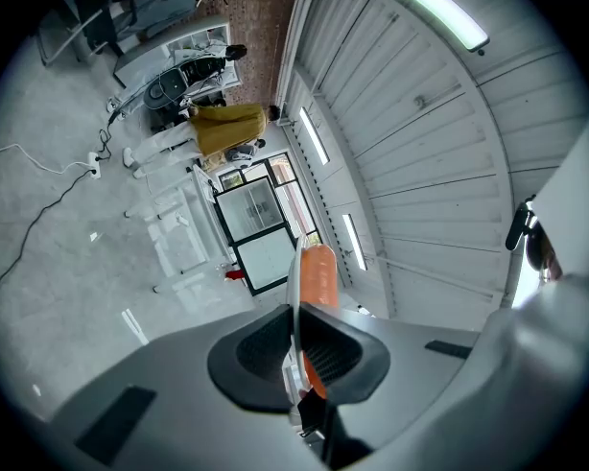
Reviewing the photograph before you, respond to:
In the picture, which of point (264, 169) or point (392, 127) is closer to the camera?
point (392, 127)

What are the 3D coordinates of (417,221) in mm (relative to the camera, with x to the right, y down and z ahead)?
(1665, -187, 1618)

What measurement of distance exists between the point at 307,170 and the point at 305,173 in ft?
0.351

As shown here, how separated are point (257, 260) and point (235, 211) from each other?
0.543m

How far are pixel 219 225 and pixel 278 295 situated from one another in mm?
3124

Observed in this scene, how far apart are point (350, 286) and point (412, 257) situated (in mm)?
2996

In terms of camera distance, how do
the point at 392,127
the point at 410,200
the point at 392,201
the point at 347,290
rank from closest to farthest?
the point at 392,127 → the point at 410,200 → the point at 392,201 → the point at 347,290

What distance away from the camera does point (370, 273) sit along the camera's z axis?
10.559 ft

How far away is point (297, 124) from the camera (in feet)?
10.872

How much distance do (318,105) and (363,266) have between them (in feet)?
10.251

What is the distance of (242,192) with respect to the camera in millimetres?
1172

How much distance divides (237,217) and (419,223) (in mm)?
2228

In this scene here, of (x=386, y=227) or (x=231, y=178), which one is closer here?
(x=386, y=227)

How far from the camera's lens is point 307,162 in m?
3.928

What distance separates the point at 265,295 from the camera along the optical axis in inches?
141.65

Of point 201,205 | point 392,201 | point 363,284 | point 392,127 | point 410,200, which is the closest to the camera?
point 201,205

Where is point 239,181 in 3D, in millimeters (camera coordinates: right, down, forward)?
(-1643, -1606, 4002)

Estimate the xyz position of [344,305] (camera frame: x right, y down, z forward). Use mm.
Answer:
(1776, 2472, 4693)

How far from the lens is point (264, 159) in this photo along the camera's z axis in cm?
399.0

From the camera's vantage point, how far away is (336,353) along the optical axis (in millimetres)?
73

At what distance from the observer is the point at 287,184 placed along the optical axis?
4.243 m

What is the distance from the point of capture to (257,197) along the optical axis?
1.289m

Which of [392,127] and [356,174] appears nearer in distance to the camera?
[392,127]
